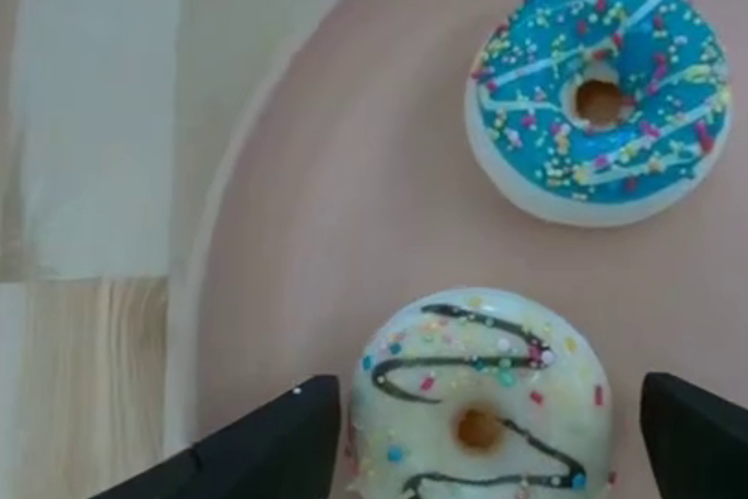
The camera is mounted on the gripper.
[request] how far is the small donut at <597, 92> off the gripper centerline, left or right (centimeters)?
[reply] My estimate is 1.8 centimetres right.
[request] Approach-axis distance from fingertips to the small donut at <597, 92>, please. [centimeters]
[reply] It's 1.6 centimetres.
